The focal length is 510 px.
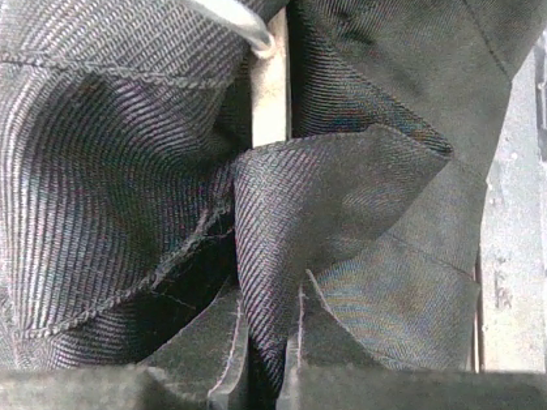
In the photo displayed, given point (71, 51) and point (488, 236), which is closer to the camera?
point (71, 51)

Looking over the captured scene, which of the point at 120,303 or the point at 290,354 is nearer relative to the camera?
the point at 290,354

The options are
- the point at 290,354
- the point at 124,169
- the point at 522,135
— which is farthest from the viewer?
the point at 522,135

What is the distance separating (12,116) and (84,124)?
1.2 cm

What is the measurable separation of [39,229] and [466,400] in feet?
0.298

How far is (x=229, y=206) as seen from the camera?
0.120m

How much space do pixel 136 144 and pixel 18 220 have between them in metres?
0.027

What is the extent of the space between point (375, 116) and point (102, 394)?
0.387 ft

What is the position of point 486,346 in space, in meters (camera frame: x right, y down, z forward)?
(0.137, 0.091, 0.318)

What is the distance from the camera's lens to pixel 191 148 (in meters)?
0.109

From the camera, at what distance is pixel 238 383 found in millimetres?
69

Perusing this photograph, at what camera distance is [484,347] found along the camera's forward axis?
12.52 inches

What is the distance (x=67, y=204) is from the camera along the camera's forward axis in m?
0.101

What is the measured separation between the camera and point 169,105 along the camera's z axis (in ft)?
0.326

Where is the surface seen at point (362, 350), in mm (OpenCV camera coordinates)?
(15, 24, 85)

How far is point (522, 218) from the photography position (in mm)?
313

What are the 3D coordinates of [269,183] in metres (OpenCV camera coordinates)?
(-0.001, -0.004, 0.101)

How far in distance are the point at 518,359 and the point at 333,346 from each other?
0.923 feet

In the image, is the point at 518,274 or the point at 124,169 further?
the point at 518,274

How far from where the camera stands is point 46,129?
0.311 ft

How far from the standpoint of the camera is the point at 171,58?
3.75 inches

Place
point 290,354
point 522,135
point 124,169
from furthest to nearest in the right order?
point 522,135 → point 124,169 → point 290,354
